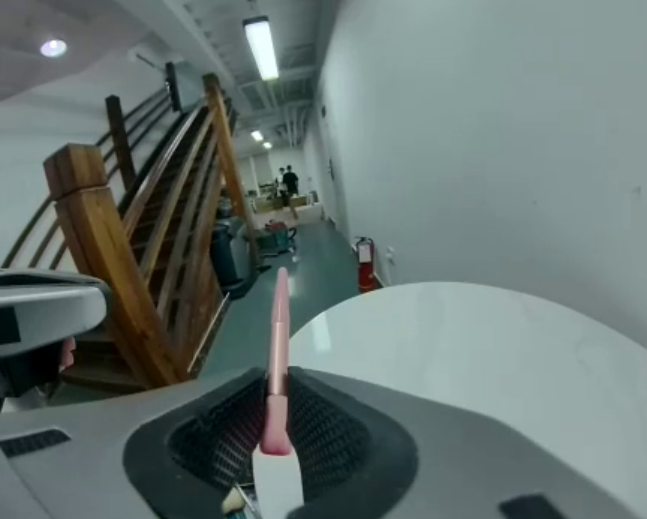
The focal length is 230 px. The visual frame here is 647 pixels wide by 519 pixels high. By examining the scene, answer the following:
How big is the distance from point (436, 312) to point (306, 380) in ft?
1.26

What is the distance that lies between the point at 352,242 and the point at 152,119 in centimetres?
389.5

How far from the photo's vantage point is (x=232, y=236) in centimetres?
200.8

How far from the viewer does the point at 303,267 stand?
8.829 feet

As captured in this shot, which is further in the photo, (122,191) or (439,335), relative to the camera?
(122,191)

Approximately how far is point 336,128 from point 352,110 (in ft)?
2.66

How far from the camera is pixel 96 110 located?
159.7 cm

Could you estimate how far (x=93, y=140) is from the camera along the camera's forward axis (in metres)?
1.61

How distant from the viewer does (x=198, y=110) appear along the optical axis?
160.6cm

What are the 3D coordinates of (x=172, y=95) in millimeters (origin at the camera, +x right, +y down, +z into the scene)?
(-2908, -3410, 3349)

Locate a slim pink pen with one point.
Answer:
[277,327]

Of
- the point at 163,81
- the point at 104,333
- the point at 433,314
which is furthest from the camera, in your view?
the point at 163,81

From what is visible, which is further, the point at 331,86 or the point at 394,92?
the point at 331,86

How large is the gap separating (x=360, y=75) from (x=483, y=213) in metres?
1.28

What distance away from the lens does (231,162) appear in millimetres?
2350

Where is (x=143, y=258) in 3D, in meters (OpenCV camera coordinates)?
(-0.823, -0.003, 0.838)

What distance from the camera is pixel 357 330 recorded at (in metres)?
0.39

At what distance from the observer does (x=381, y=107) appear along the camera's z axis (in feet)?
3.85
